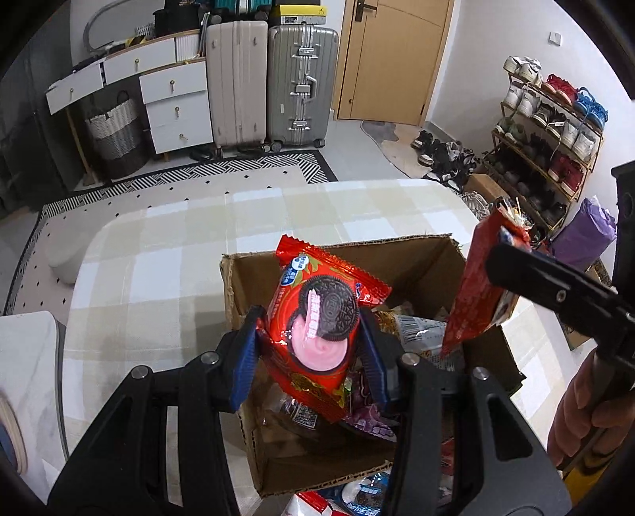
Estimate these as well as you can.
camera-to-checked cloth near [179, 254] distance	0.31 metres
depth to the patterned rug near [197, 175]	1.32 metres
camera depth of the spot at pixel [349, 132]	1.92 metres
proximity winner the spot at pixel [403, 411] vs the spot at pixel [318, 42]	the spot at pixel [403, 411]
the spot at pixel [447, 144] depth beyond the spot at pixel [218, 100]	0.69 metres
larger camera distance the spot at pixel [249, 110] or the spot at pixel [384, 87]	the spot at pixel [384, 87]
